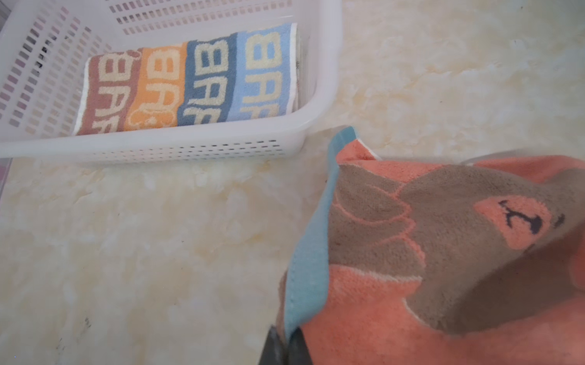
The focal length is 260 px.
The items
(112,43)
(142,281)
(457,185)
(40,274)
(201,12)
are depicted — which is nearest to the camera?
(457,185)

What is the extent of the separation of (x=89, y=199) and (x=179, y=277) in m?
0.159

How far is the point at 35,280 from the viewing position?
27.7 centimetres

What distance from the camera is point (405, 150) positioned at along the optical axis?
0.855 ft

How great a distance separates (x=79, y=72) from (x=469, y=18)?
1.558ft

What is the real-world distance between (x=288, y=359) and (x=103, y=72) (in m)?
0.365

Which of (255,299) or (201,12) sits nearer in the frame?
(255,299)

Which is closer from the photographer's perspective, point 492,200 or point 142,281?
point 492,200

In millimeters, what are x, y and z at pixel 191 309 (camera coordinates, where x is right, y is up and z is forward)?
(-96, -113, 237)

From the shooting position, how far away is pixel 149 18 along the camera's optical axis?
359 mm

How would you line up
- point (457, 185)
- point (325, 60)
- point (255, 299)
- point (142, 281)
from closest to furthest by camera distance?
point (325, 60)
point (457, 185)
point (255, 299)
point (142, 281)

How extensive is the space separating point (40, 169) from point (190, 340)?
1.006 ft

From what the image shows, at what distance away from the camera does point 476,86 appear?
10.75 inches

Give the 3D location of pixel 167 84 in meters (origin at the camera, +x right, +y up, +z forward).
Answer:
(-0.145, 0.105, 0.300)

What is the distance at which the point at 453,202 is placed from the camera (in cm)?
19.8

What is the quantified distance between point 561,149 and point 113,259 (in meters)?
0.442

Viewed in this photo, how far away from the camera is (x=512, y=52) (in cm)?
28.0

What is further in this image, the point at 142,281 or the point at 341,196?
the point at 142,281

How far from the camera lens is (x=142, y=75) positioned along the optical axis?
0.305m

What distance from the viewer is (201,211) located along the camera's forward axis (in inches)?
10.80

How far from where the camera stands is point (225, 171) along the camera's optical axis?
28.7 centimetres

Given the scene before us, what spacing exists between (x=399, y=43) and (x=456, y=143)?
0.433 ft

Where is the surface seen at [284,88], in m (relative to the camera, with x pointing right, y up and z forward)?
(-0.009, 0.088, 0.266)
